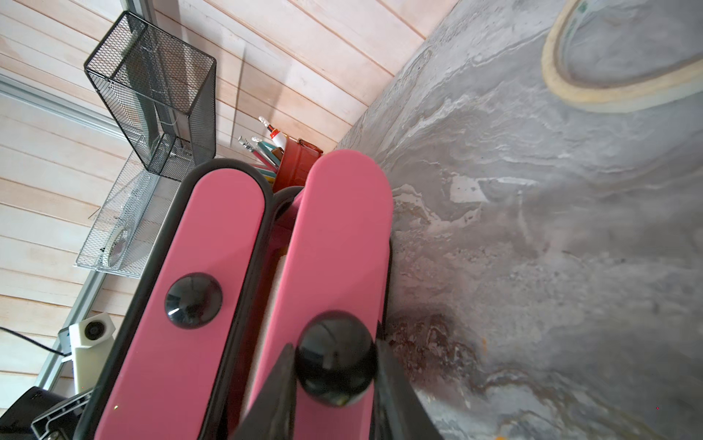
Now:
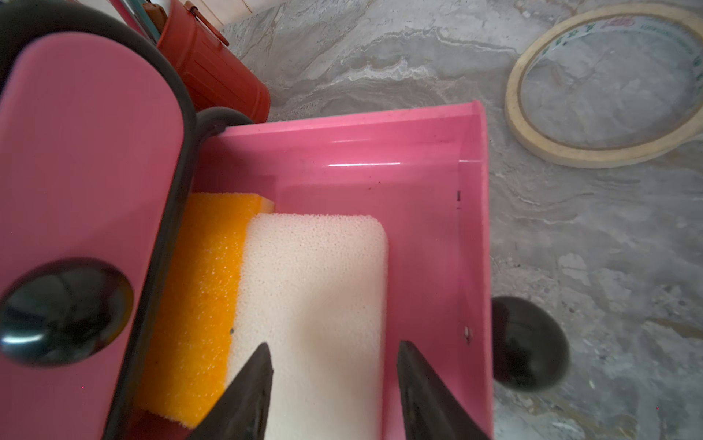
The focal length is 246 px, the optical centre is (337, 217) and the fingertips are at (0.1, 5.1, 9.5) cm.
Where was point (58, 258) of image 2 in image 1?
[195, 271]
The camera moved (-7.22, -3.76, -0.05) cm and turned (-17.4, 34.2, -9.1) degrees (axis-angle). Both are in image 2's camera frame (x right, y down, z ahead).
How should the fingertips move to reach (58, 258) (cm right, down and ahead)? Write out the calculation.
In image 1: (195, 271)
Lens distortion: small
Without the rotation = (195, 271) rotated by (17.4, -34.2, 9.1) degrees = (-175, 142)
Shift in x = -175 - 58 = -233 px
Pixels from centre = -175 - 337 = -512 px
Depth = (focal length * move right - pixels from centre * move ahead) / shift = (246 * (-7.22) - (-512) * (-0.05)) / (-233) = (-1776.12 - 25.6) / (-233) = -1801.72 / (-233) = 7.7 cm
Right of the camera = (x - centre x) * depth / focal length = (58 - 337) * 7.7 / 246 = -8.7 cm
Down from the camera = (y - centre y) * depth / focal length = (258 - 217) * 7.7 / 246 = 1.3 cm
From the fingertips = (right, down, depth) - fingertips = (-8.7, 1.3, 7.7) - (0.1, 5.1, 9.5) = (-8.8, -3.8, -1.8) cm
Between the fingers? no
